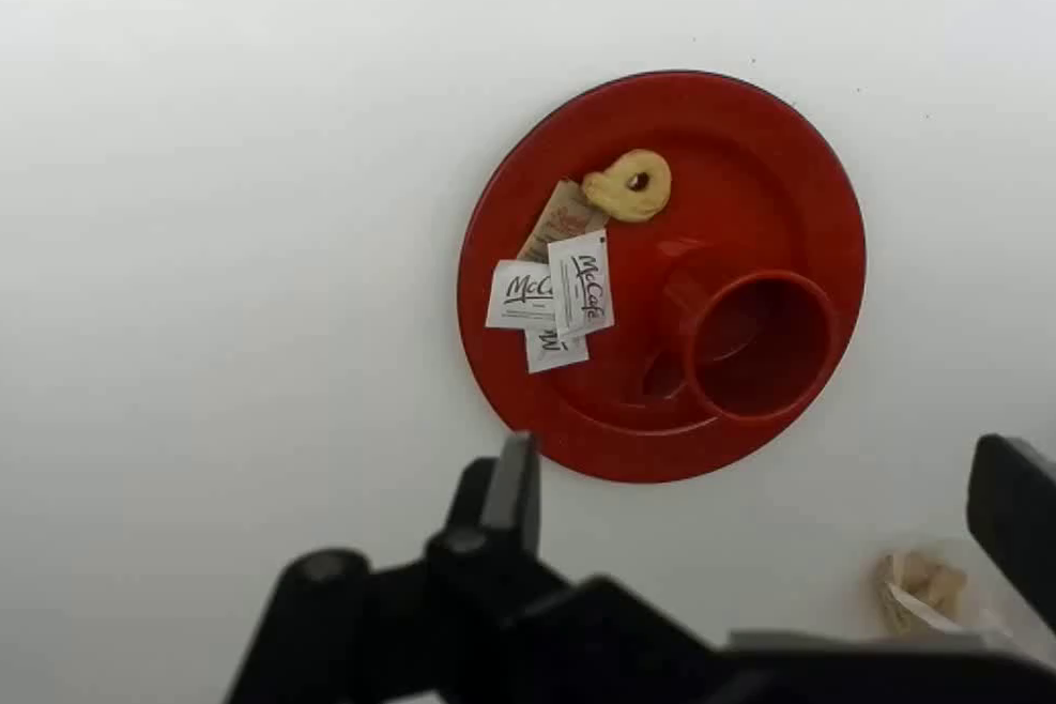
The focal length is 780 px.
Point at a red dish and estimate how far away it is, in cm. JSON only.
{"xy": [761, 199], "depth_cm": 49.0}
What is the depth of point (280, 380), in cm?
47.8
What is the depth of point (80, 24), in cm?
39.7
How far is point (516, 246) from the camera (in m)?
0.460
